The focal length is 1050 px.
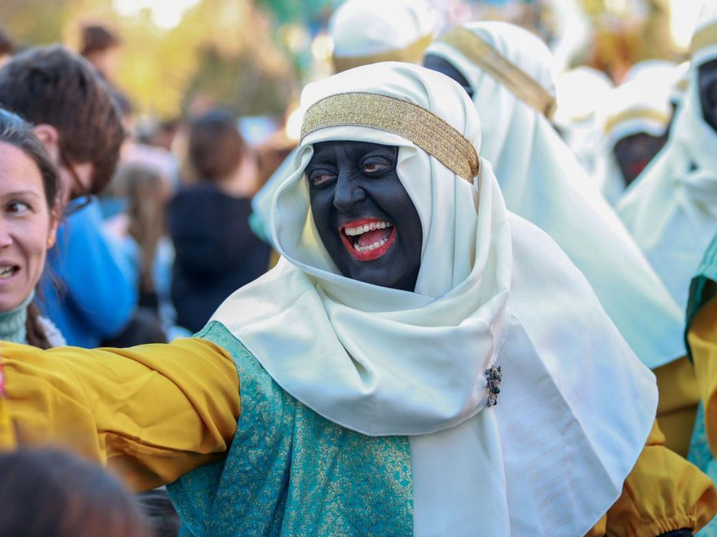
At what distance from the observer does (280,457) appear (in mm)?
2701

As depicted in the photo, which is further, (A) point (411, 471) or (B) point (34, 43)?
(B) point (34, 43)

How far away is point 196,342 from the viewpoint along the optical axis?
2.71 metres

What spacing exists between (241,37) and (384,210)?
30.0 metres

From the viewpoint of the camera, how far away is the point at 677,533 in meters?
3.03

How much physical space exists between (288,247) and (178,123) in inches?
454

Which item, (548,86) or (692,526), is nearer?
(692,526)

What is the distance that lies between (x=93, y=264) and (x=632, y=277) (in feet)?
7.08

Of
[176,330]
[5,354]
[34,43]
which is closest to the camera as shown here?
[5,354]

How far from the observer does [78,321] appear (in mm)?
4333

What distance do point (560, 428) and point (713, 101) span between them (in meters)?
2.49

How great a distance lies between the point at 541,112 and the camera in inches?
178

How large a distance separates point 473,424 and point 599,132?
5.38 metres

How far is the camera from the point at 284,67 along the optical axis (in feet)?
104

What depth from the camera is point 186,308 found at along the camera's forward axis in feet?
20.9

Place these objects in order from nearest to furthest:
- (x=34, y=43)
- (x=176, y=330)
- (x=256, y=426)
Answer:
(x=256, y=426) → (x=176, y=330) → (x=34, y=43)

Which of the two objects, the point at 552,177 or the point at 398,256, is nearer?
the point at 398,256

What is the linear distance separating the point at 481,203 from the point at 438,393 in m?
0.60

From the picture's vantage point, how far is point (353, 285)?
287 cm

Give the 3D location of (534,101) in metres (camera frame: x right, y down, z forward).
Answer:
(0.75, -0.71, 4.48)

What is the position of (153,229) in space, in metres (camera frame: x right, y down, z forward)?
(-1.51, -0.29, 7.76)

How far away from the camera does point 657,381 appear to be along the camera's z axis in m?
4.13

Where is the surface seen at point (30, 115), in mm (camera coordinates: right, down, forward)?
(-1175, -548, 3762)
